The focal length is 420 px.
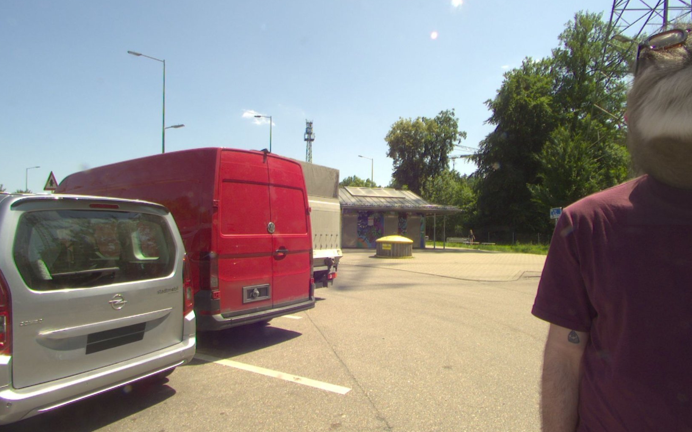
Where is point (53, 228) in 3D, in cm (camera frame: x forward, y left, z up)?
(317, 225, -10)

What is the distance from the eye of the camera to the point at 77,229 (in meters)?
3.15

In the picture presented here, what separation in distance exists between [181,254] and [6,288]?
56.2 inches

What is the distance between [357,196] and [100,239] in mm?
27346

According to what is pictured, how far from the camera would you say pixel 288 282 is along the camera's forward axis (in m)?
5.71

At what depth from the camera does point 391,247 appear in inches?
819

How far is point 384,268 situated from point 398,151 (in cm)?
4781

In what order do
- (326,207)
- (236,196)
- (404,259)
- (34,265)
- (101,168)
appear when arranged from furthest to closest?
(404,259)
(326,207)
(101,168)
(236,196)
(34,265)

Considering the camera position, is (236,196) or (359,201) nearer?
(236,196)

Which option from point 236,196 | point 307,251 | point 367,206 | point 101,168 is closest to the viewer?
point 236,196

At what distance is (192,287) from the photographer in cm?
381

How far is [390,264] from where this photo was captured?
1845 centimetres

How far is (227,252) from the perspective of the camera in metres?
4.93

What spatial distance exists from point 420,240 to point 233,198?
2643cm

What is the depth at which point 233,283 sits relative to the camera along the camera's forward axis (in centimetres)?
497

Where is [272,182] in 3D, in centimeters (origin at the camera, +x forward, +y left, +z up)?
(560, 99, 44)

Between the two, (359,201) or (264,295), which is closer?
(264,295)

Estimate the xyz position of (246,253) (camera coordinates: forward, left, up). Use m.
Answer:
(5.14, 1.23, -0.45)

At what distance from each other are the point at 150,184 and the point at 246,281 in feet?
6.48

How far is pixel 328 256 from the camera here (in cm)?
905

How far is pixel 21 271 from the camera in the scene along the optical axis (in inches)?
112

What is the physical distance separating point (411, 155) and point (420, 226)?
36166mm

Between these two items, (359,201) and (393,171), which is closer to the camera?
(359,201)
